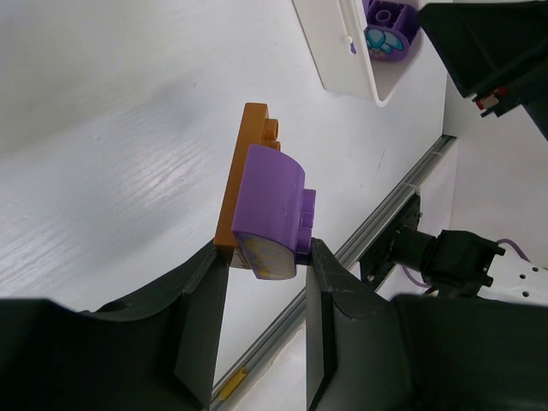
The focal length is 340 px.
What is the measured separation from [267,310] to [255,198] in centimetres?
27.9

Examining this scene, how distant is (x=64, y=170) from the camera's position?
0.596 ft

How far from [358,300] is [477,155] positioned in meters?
0.718

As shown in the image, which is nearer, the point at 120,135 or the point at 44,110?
the point at 44,110

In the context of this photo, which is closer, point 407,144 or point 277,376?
point 277,376

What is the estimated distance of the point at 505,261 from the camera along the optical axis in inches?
17.21

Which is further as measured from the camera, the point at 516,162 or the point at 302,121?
the point at 516,162

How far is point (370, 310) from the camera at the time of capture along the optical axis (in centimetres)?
7.1

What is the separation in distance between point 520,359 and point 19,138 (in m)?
0.204

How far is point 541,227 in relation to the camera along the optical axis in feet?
2.194

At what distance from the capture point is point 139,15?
187 millimetres

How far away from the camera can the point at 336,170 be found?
38.7 centimetres

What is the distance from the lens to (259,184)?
4.33 inches

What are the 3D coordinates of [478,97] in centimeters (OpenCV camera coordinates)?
(14.7, -8.0, 24.0)

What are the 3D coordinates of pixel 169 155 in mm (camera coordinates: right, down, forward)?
(-70, -36, 225)

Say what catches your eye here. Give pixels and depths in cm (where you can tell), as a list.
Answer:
- purple brick [274, 210]: 10.7 cm
- orange brick [237, 175]

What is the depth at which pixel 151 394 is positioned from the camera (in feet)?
0.225

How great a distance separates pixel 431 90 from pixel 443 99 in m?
0.060
